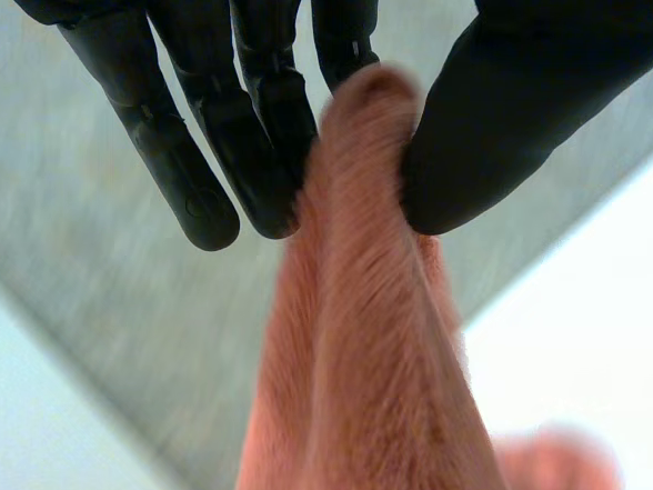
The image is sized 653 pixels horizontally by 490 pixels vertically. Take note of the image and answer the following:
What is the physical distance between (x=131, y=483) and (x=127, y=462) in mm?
24

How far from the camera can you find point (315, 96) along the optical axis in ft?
1.728

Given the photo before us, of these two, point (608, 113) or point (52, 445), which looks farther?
point (608, 113)

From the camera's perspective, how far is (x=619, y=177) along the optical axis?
57.0 centimetres

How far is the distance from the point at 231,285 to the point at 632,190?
524 millimetres

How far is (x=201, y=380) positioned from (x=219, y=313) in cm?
8.1

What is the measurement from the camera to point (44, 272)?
494 mm

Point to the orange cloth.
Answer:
[362, 349]

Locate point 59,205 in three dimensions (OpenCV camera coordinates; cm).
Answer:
(-30.5, -4.6, 49.5)

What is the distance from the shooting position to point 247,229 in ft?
1.702

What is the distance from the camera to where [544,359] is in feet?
1.268

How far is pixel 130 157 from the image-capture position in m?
0.503

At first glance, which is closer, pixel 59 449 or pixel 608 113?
pixel 59 449

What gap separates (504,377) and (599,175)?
0.330 m

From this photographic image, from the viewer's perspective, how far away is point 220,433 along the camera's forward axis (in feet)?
1.687

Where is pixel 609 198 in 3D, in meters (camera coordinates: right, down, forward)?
(0.373, -0.062, 0.568)

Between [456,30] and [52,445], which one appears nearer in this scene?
[52,445]

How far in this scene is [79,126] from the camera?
498 millimetres
